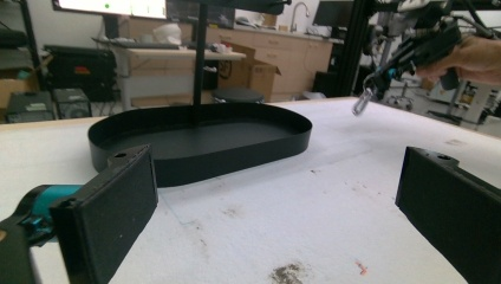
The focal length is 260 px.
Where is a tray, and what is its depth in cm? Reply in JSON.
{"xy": [210, 140], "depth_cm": 36.0}
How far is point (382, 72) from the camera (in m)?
0.408
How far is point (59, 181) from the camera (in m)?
0.235
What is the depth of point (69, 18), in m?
2.451
